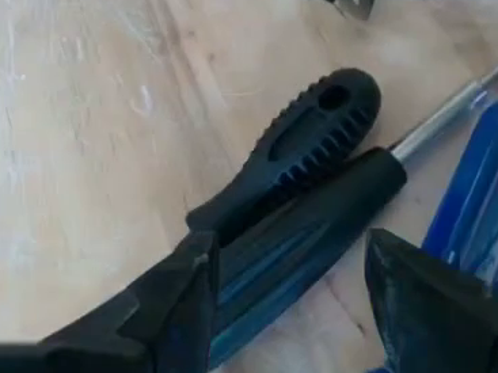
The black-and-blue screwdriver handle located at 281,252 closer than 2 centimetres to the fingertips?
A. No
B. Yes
A. No
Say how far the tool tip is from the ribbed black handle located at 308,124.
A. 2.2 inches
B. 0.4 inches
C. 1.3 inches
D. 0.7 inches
A. 2.2 inches
